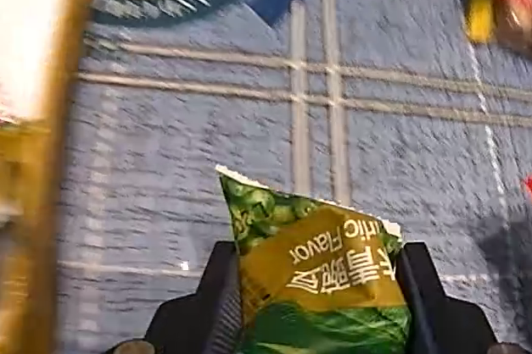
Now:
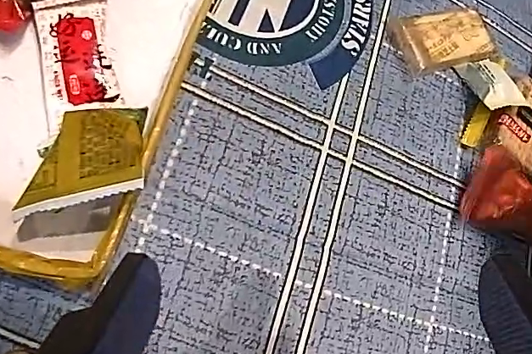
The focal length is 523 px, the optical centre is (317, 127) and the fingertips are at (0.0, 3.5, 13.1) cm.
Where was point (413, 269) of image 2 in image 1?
[467, 212]
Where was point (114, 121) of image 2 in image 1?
out of view
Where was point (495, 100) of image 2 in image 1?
out of view
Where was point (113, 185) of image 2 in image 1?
out of view
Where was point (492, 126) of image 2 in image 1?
[500, 8]
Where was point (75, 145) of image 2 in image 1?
out of view
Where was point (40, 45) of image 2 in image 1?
out of view
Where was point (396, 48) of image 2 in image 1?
out of view
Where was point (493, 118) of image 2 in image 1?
out of view
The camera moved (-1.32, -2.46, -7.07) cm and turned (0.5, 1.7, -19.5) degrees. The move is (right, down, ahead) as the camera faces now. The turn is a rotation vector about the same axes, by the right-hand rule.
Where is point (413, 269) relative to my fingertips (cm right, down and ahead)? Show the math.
In image 1: (467, 212)
Lens distortion: too large to triangulate
Depth ≈ 27.1 cm
Right of the camera ≈ 5.2 cm
Down from the camera ≈ 7.7 cm
From the fingertips = (right, down, depth) - fingertips = (5.2, 7.7, 27.1) - (0.0, 3.5, 13.1) = (5.2, 4.2, 14.0) cm
Would closing now pinch that exact spot? no
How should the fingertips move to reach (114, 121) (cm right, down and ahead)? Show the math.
In image 1: out of view, so can't triangulate
Depth ≈ 19.6 cm
Right of the camera ≈ -8.1 cm
Down from the camera ≈ -0.2 cm
From the fingertips = (right, down, depth) - fingertips = (-8.1, -0.2, 19.6) - (0.0, 3.5, 13.1) = (-8.1, -3.7, 6.5) cm
Would closing now pinch that exact spot? no
